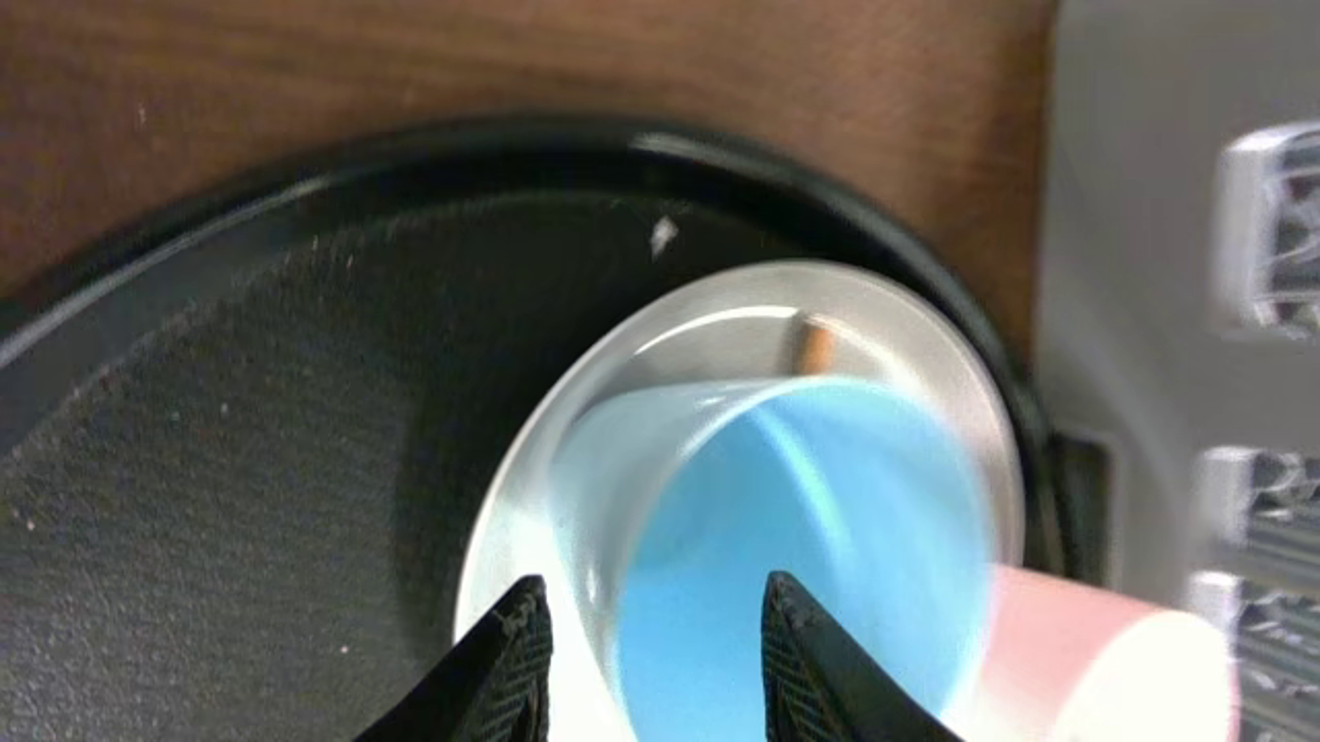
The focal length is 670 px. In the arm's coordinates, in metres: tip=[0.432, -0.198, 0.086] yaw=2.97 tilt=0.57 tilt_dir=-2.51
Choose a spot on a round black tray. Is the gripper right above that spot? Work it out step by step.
Round black tray: pixel (281, 363)
Where the gripper would land: (522, 485)
Error right in the image ≈ -0.055 m
Error up in the image ≈ 0.032 m
Image right, in the arm's axes = (cos(yaw), sin(yaw)) = (cos(2.97), sin(2.97)) = (-0.985, 0.171)
Image up, in the arm's axes = (-sin(yaw), cos(yaw)) = (-0.171, -0.985)
Move = error right * image right + error up * image up = -0.055 * (-0.985, 0.171) + 0.032 * (-0.171, -0.985) = (0.049, -0.041) m
New position = tip + move = (0.432, -0.198) + (0.049, -0.041) = (0.481, -0.239) m
Distance to move = sqrt(0.049^2 + (-0.041)^2) = 0.064 m
Lined up (within 0.02 m)? 0.064 >= 0.02, so no
